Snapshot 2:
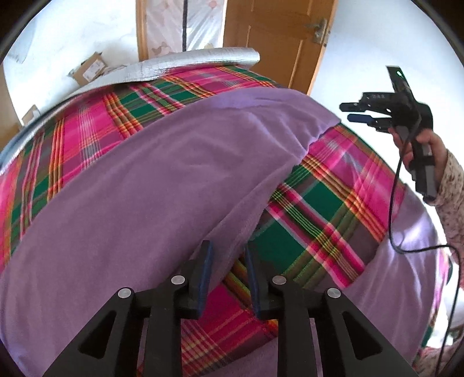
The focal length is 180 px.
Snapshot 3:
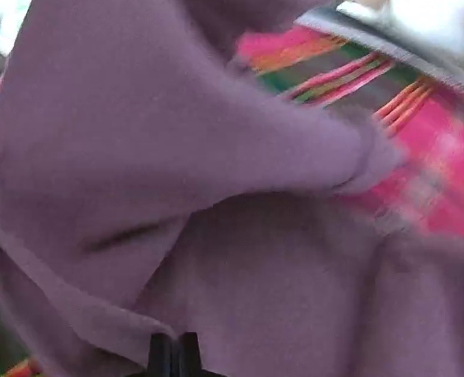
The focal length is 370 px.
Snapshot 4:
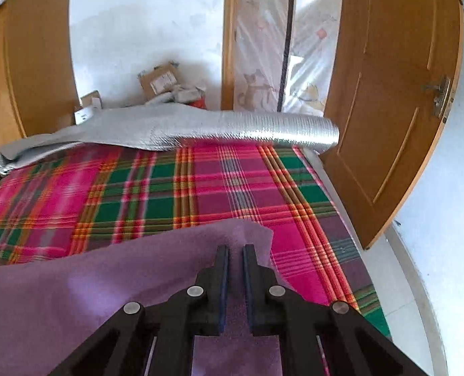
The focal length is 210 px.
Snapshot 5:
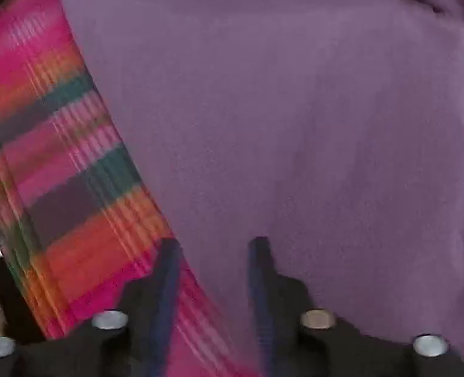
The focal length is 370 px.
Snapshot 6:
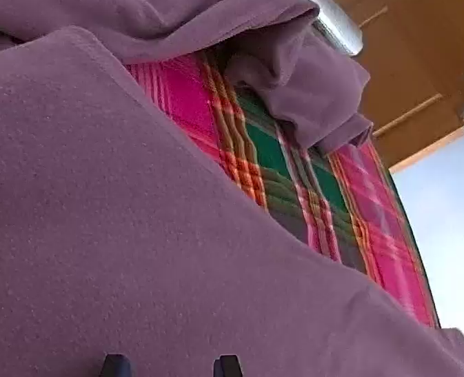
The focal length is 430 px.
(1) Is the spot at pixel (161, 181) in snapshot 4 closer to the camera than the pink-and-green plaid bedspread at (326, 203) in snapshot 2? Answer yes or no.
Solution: no
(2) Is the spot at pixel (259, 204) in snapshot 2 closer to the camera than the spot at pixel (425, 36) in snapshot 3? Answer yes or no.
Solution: yes
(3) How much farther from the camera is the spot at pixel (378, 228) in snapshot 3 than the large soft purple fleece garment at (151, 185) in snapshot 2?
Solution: 6.8 centimetres
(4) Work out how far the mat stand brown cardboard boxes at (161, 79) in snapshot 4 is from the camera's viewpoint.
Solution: 90.8 centimetres
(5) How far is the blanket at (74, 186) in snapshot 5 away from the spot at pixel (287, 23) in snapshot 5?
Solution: 16.2 centimetres
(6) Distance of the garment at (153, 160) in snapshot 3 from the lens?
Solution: 13.9 centimetres
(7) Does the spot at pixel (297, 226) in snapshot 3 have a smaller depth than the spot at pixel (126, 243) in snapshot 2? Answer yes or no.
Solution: no
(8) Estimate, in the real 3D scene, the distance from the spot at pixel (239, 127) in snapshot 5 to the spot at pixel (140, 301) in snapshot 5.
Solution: 11.8 centimetres
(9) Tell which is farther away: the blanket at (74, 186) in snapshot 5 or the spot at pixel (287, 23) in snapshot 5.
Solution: the spot at pixel (287, 23) in snapshot 5
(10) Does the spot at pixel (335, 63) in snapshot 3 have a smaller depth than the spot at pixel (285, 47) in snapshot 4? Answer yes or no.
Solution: yes
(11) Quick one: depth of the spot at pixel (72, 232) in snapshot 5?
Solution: 16.9 centimetres
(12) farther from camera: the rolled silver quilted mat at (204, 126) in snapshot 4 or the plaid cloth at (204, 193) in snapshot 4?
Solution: the rolled silver quilted mat
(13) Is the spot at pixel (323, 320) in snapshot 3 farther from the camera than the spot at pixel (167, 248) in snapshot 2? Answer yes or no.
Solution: yes
